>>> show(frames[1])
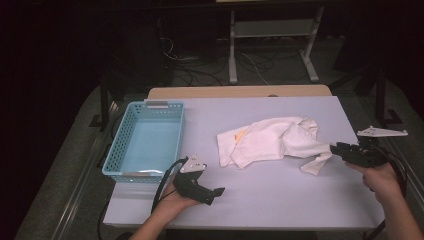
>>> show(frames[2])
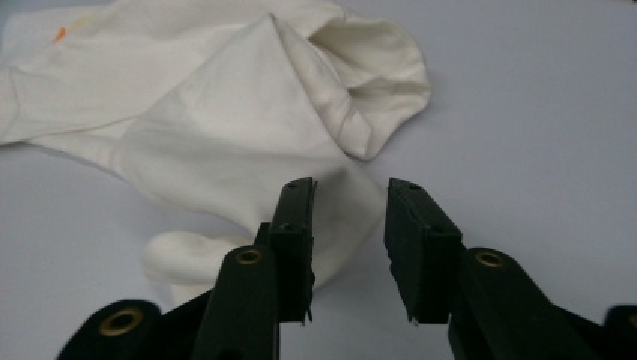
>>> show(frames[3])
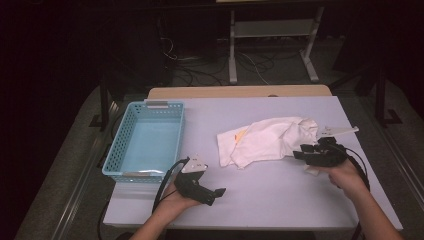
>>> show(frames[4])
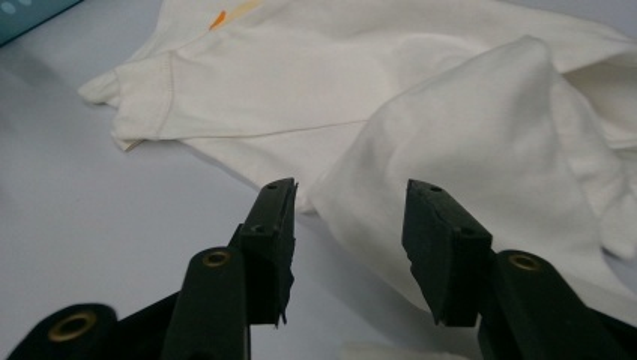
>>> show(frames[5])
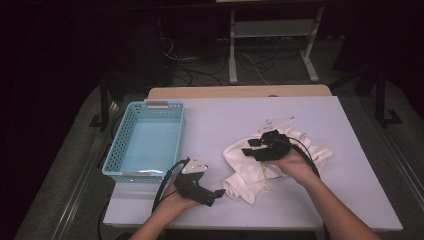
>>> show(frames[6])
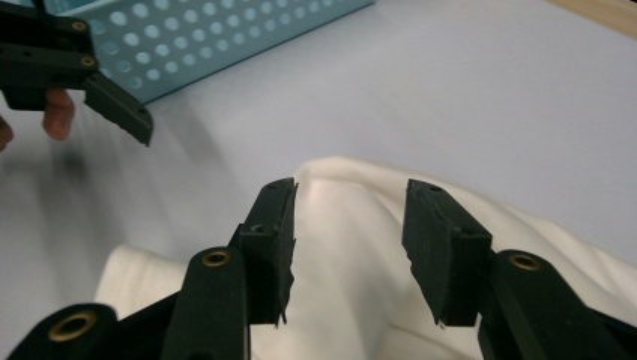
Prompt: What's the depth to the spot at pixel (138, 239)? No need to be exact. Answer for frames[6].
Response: It's 0.20 m away.

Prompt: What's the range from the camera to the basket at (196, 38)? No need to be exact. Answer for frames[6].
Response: About 0.25 m.

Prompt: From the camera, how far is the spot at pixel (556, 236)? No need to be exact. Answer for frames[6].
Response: Maybe 0.18 m.

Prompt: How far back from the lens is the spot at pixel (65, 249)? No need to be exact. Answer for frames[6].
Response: The spot at pixel (65, 249) sits about 0.20 m away.

